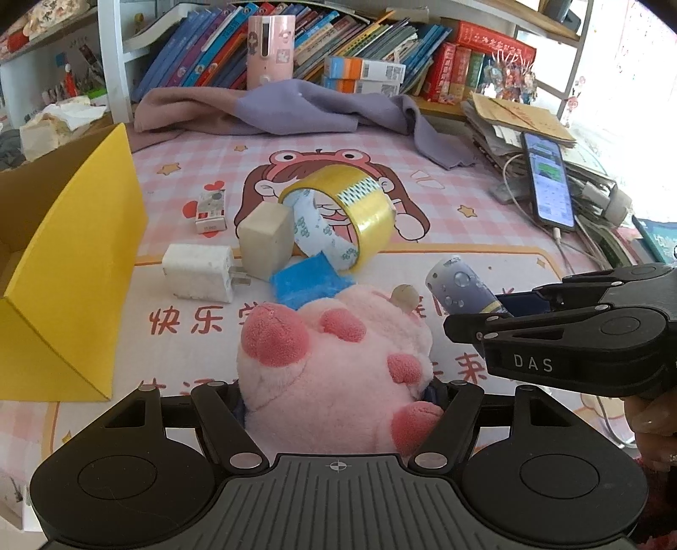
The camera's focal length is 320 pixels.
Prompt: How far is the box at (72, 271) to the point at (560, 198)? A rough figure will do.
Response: 547 millimeters

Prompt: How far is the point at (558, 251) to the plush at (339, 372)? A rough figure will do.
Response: 382 millimeters

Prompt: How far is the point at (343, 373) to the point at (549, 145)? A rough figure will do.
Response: 505 millimeters

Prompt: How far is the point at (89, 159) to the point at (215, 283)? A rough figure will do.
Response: 144 millimeters

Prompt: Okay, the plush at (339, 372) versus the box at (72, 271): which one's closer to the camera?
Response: the plush

